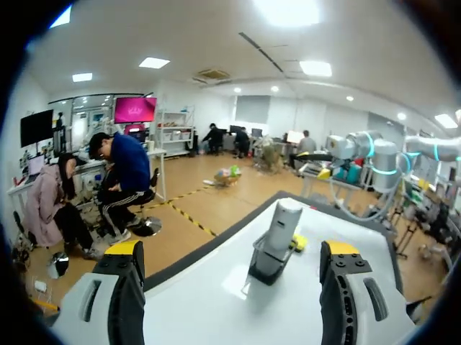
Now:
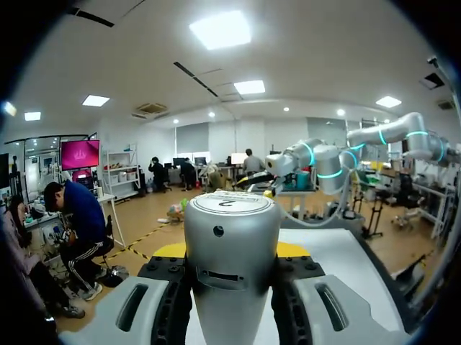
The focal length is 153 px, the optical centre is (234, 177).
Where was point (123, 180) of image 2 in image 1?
[175, 139]
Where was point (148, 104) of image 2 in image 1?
[210, 70]
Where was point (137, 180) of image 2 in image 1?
[190, 140]
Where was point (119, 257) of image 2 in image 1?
[157, 210]
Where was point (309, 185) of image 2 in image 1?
[358, 181]
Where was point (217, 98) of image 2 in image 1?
[281, 73]
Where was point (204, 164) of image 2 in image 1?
[259, 136]
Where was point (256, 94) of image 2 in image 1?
[321, 76]
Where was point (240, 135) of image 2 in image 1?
[301, 114]
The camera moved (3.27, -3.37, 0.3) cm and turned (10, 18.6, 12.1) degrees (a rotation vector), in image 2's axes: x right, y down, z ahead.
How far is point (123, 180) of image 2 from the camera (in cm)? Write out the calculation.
Match in image 1: (175, 139)
Lens distortion: too large to triangulate
Depth ≈ 368.7 cm
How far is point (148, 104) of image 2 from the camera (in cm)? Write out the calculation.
Match in image 1: (210, 70)
Lens distortion: too large to triangulate
Depth ≈ 318.7 cm
